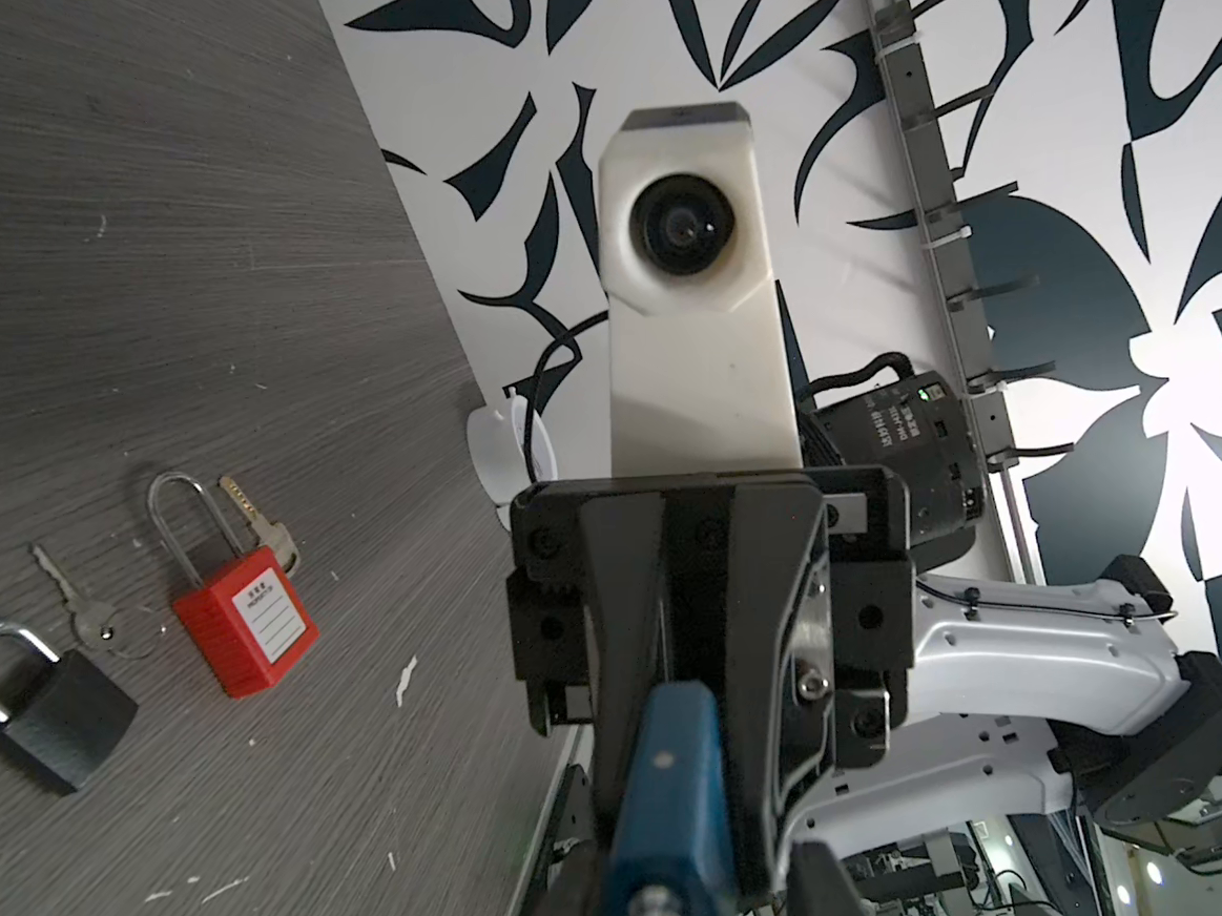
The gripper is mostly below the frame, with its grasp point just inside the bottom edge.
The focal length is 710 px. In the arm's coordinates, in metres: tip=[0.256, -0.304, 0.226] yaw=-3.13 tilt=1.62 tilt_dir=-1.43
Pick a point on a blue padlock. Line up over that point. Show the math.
Blue padlock: at (669, 788)
Spot straight below the gripper: left of the picture
Error right in the picture ≈ -0.016 m (measured parallel to the ground, though from here the point appears right of the landing spot)
Error up in the picture ≈ -0.002 m
Picture right, in the arm's axes = (cos(yaw), sin(yaw)) = (cos(-3.13), sin(-3.13)) = (-1.000, -0.012)
Picture up, in the arm's axes = (-sin(yaw), cos(yaw)) = (0.012, -1.000)
Move = error right × picture right + error up × picture up = -0.016 × (-1.000, -0.012) + (-0.002) × (0.012, -1.000) = (0.016, 0.002) m
Target = tip + move = (0.256, -0.304) + (0.016, 0.002) = (0.272, -0.302) m
Distance to move = √(0.016² + 0.002²) = 0.016 m
Already lined up (within 0.02 m)? 0.016 < 0.02, so yes
